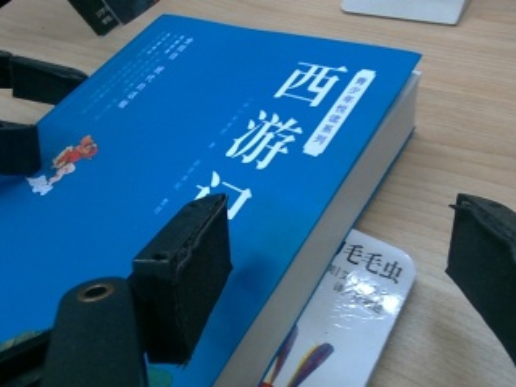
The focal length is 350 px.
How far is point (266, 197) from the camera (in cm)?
11.9
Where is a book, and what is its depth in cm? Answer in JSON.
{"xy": [331, 347], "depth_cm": 12.0}
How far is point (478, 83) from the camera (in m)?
0.184
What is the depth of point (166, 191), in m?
0.132
